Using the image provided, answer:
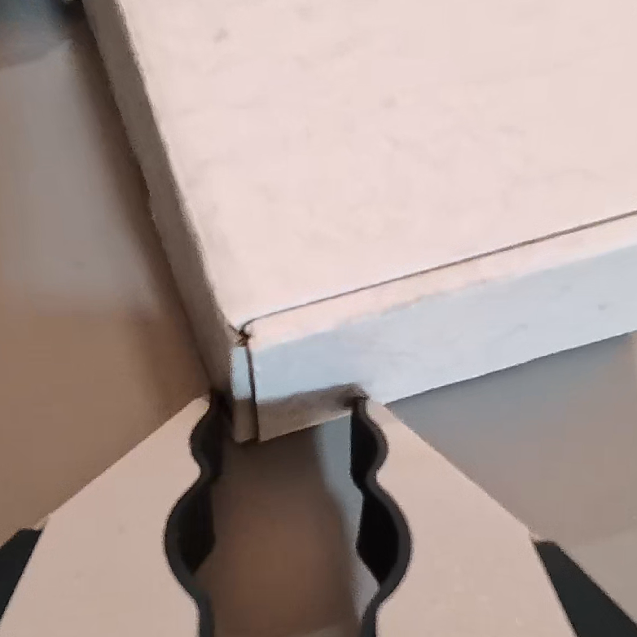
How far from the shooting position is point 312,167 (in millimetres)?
128

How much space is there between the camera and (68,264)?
6.96 inches

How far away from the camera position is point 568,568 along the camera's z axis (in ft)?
0.275

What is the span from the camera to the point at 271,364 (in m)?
0.118

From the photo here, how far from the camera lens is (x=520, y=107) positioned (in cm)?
13.7

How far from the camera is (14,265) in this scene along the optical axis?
0.576 feet
